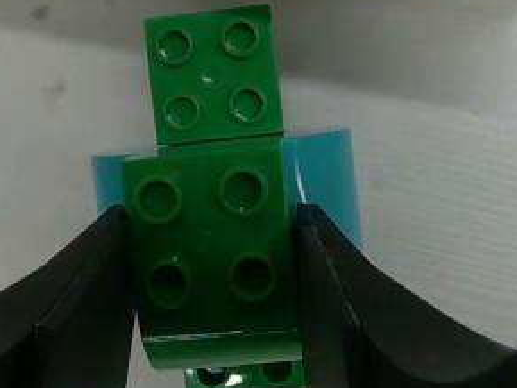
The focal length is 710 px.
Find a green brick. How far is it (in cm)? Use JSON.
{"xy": [213, 77], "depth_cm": 16.9}
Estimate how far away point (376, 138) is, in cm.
21.7
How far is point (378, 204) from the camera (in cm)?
21.7
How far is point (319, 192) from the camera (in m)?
0.156
